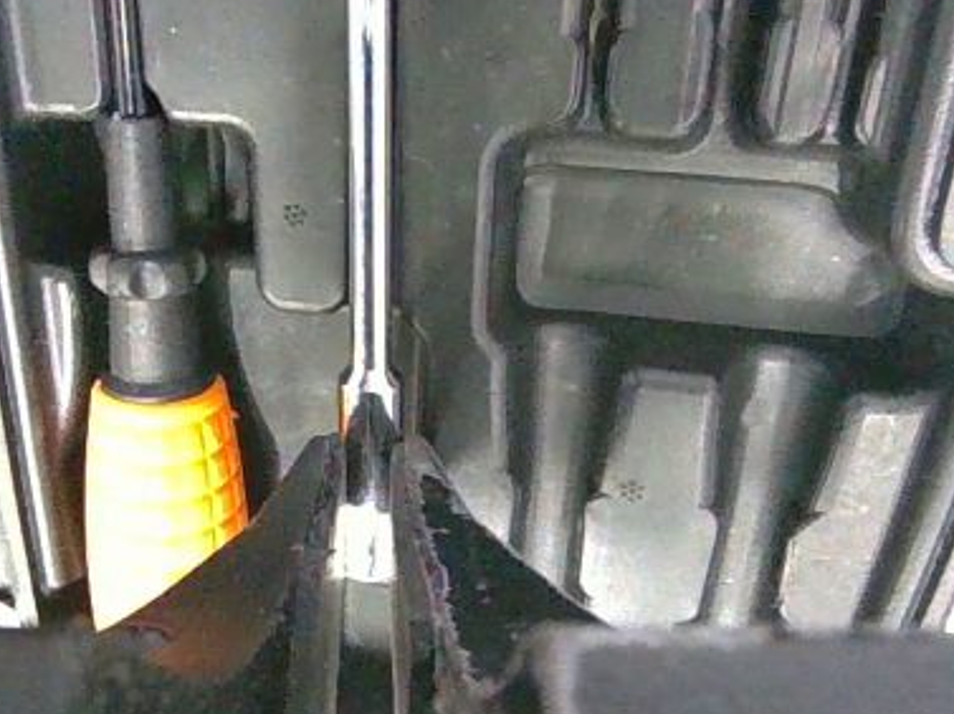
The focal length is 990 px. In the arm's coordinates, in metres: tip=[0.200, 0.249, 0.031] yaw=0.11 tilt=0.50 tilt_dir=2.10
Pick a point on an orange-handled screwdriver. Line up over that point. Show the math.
Orange-handled screwdriver: pixel (158, 489)
Spot straight below the gripper: (375, 444)
Error right in the image ≈ -0.032 m
Error up in the image ≈ -0.006 m
Image right, in the arm's axes = (cos(yaw), sin(yaw)) = (cos(0.11), sin(0.11)) = (0.994, 0.110)
Image up, in the arm's axes = (-sin(yaw), cos(yaw)) = (-0.110, 0.994)
Move = error right · image right + error up · image up = -0.032 · (0.994, 0.110) + (-0.006) · (-0.110, 0.994) = (-0.031, -0.009) m
New position = tip + move = (0.200, 0.249) + (-0.031, -0.009) = (0.169, 0.240) m
Distance to move = √((-0.031)² + (-0.009)²) = 0.032 m
Lined up before the move (within 0.02 m)? 0.032 ≥ 0.02, so no
